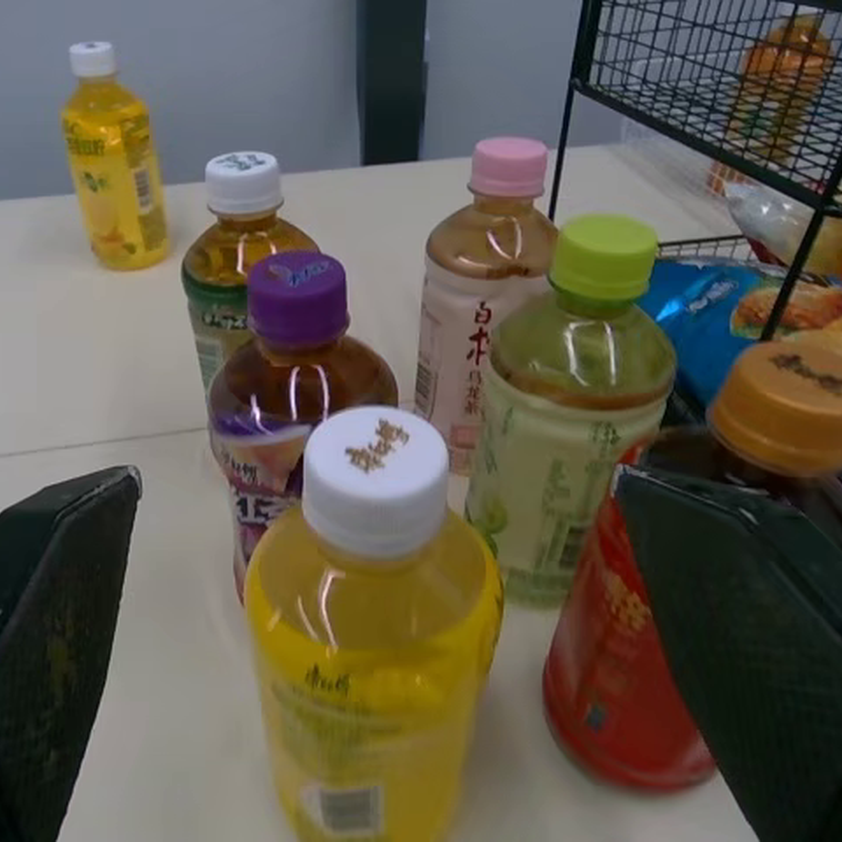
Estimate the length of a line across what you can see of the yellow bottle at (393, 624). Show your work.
Physical span ≈ 6.0 cm
Endpoints: (249, 624), (500, 624)
Span in pixels = 500 - 249 = 251 px
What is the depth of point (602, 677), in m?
0.20
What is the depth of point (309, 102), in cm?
82.6
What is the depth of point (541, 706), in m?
0.25
